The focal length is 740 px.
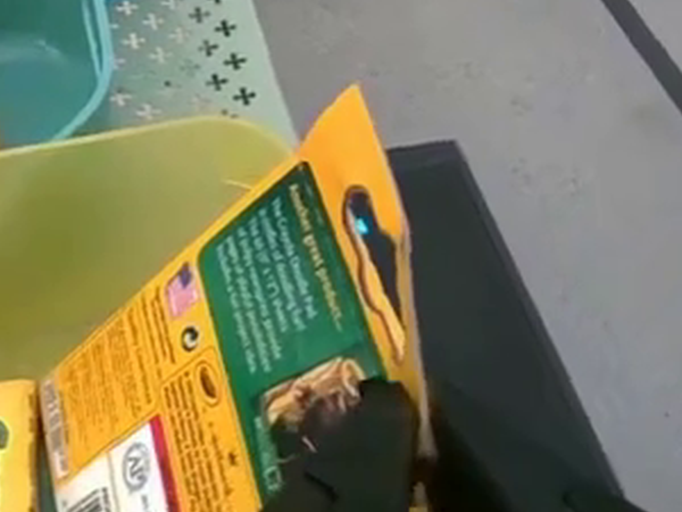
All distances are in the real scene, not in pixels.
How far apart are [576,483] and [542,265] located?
1372mm

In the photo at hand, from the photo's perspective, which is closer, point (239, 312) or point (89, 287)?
point (239, 312)

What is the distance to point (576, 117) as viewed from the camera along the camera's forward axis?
1.598 meters

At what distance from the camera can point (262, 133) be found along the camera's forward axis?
0.531 feet

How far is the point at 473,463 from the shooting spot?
0.254 feet

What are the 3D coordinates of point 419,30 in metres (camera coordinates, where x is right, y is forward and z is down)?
(0.177, 1.681, -0.508)

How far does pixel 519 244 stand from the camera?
4.642 feet

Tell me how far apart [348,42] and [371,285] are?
5.236ft

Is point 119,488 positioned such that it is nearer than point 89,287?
Yes

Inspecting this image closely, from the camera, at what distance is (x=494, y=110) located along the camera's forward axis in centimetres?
158.5

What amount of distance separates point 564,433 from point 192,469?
3.902 feet

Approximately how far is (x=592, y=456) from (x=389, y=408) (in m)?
1.231

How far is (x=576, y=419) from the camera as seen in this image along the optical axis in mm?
1237

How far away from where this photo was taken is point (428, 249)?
1.389 meters

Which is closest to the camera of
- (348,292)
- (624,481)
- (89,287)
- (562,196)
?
(348,292)

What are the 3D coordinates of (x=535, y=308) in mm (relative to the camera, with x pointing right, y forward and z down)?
(356, 1345, 97)

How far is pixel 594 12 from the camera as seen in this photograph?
178.3 centimetres
